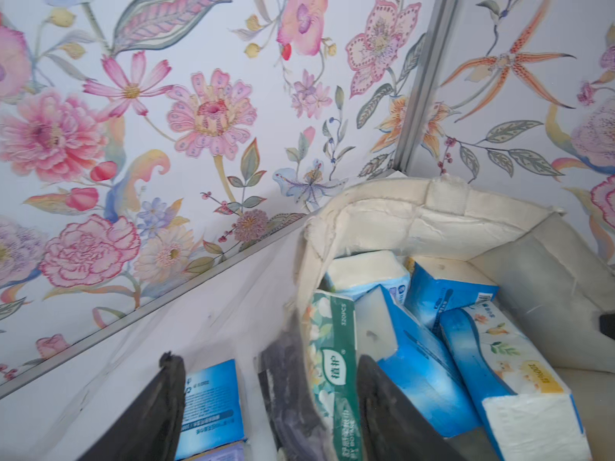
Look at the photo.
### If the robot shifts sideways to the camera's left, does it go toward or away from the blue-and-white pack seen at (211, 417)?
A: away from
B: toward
B

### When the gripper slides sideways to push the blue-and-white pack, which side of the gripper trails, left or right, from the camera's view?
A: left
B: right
B

